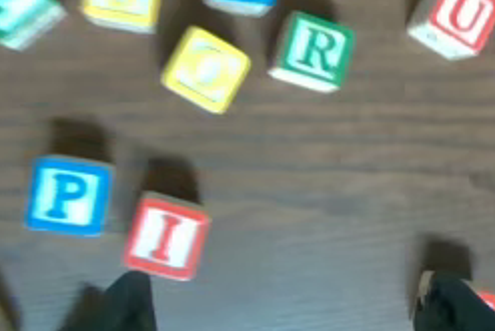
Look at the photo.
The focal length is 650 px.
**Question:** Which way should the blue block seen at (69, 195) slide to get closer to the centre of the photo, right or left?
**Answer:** Right.

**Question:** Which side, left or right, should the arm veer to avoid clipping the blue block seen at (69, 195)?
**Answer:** Right.

